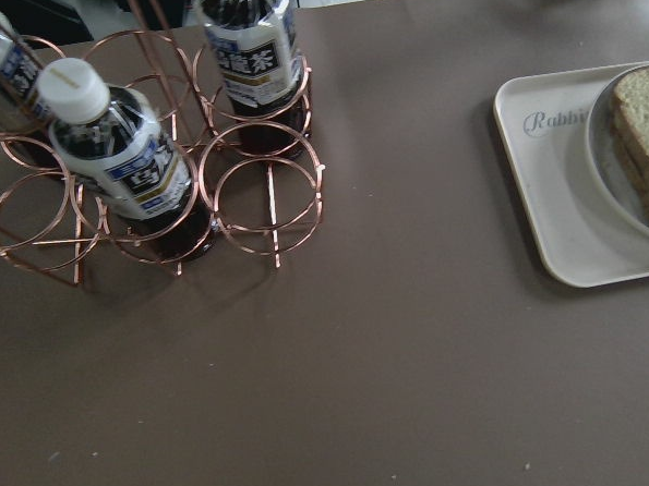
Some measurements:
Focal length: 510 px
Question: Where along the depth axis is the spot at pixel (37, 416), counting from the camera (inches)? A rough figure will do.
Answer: 16 inches

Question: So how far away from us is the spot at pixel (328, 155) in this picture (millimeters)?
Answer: 493 millimeters

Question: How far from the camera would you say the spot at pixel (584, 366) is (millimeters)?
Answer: 441 millimeters

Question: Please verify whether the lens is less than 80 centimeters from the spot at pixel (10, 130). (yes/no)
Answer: yes

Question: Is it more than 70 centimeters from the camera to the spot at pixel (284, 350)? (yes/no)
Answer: no

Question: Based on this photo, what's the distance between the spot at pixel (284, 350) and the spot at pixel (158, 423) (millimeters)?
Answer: 118 millimeters

